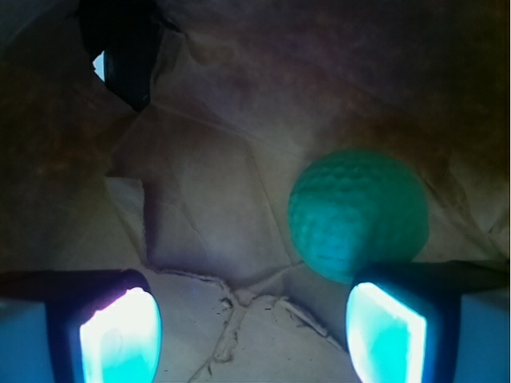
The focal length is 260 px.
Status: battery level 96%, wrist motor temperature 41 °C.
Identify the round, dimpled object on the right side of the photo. It is a green or teal ball with a dimpled surface.
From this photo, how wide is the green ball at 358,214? 3.8 centimeters
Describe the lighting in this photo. Dim overall, with overexposed bright gripper tips
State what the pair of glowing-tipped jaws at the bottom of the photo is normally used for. Gripping and picking up objects
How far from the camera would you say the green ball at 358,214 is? 6.5 centimeters
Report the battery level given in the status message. The battery level is 96%.
